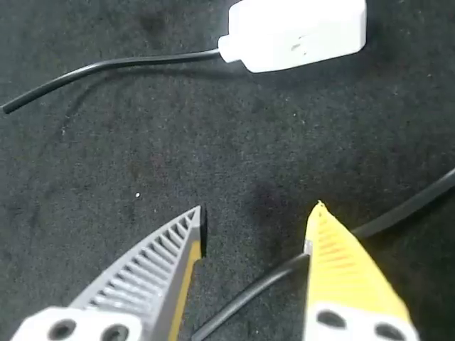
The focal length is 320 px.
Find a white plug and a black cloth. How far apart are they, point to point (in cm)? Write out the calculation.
White plug: pixel (275, 35), depth ≈ 12.1 cm
Black cloth: pixel (350, 131), depth ≈ 13.1 cm
Offset in the image plane ≈ 4.7 cm
Depth offset = 13.1 - 12.1 = 1.0 cm
Distance = √(offset in the image plane² + depth offset²) = √(4.7² + 1.0²) = 4.8 cm
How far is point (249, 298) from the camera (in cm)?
13.8
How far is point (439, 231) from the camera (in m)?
0.117
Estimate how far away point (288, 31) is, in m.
0.120
